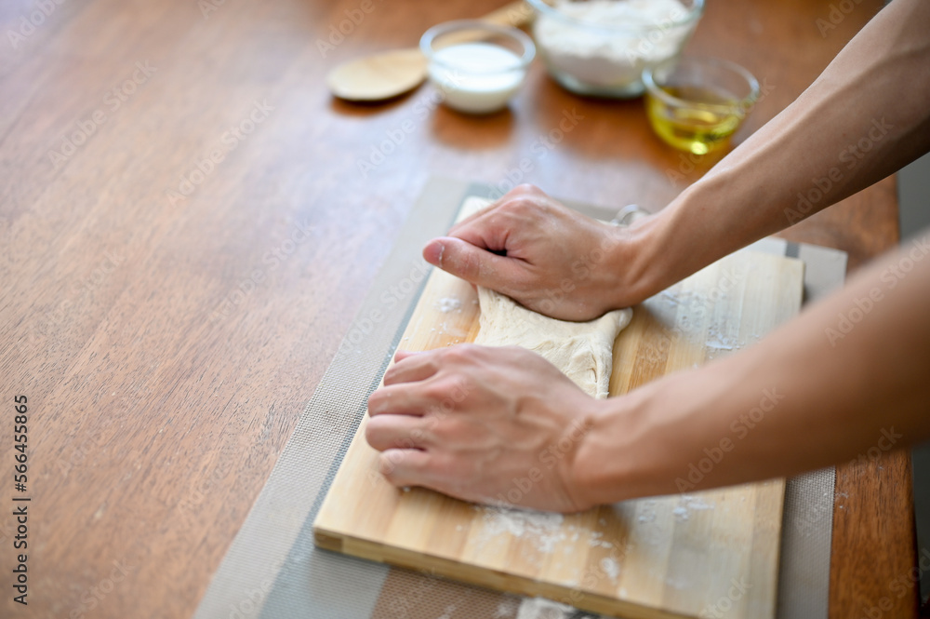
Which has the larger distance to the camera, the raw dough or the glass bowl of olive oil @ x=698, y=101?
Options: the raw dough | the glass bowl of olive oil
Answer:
the glass bowl of olive oil
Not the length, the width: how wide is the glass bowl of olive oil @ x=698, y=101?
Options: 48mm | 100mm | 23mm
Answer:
100mm
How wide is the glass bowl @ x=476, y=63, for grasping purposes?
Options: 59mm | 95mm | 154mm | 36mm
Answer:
95mm
